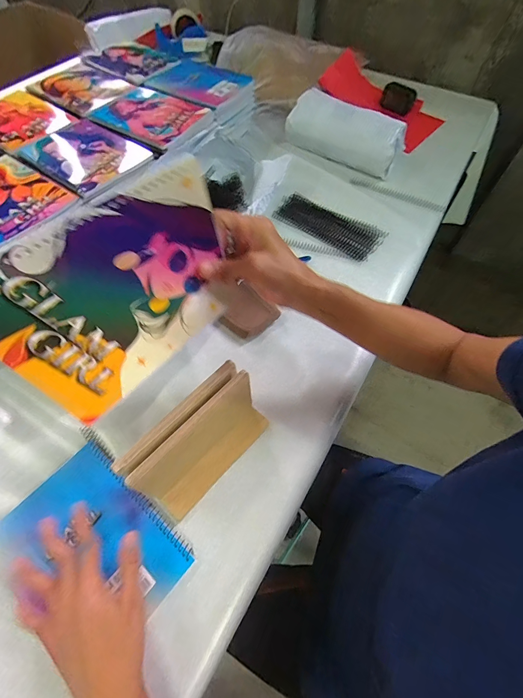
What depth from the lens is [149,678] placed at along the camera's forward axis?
290mm

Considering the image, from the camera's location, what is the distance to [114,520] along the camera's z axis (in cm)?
35.4

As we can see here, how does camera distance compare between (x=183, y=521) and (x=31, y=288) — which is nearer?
(x=31, y=288)

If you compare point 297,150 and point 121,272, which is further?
point 297,150

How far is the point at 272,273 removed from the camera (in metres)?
0.294

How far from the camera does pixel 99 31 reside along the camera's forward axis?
3.196 feet

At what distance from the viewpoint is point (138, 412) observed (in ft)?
1.411

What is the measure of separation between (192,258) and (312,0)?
127.0 centimetres

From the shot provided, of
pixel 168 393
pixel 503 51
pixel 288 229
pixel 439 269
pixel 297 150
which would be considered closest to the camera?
pixel 168 393

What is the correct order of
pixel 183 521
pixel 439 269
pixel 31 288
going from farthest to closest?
pixel 439 269 → pixel 183 521 → pixel 31 288

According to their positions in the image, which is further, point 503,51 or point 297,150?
point 503,51

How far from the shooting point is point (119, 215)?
0.220m

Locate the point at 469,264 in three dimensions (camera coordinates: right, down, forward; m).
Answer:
(0.932, -0.379, 1.384)

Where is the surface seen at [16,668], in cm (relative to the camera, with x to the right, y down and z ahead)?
(-24.2, 31.4, 30.4)

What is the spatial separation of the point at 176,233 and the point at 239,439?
264 mm

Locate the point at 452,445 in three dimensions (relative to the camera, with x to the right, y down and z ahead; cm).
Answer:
(74.8, 37.7, 121.0)

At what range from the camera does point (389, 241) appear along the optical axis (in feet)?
1.971

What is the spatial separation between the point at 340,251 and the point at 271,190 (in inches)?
7.26

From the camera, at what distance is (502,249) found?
1.265m

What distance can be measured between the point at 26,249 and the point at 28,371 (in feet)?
0.304

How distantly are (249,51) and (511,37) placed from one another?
0.667 meters

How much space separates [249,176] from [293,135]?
19.6cm

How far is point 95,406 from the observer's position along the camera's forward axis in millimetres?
272
